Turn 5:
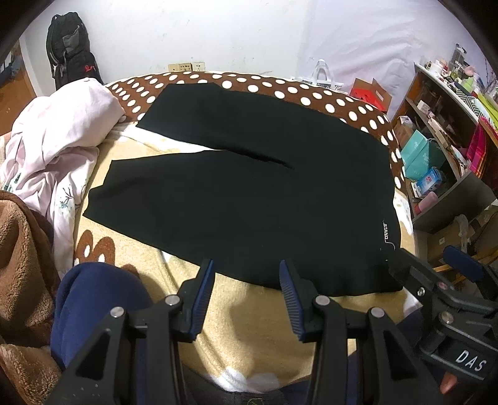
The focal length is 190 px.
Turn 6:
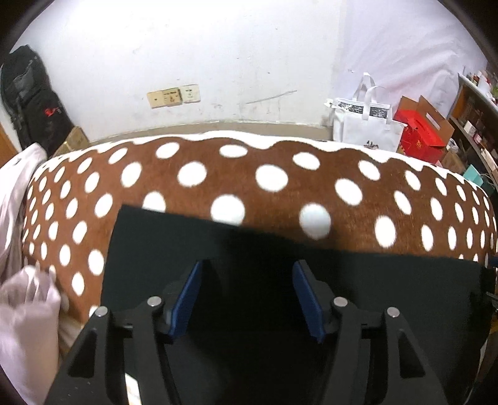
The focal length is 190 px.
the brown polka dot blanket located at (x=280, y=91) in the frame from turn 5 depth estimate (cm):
40.1
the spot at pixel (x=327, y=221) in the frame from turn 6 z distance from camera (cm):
13.9
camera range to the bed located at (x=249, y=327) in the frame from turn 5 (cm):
22.6
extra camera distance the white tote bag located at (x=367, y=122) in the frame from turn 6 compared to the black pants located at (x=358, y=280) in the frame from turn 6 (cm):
39.7
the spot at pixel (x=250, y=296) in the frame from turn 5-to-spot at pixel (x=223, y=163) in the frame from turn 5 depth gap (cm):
8.2
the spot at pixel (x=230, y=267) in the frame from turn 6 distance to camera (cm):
13.0
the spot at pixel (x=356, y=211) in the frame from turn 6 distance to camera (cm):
13.9
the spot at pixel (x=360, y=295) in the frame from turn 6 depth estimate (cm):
11.8
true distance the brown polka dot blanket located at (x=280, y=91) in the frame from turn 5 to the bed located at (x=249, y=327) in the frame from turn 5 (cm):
49.9
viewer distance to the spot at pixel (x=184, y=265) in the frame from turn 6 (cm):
13.3
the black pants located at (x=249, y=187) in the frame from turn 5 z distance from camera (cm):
30.9
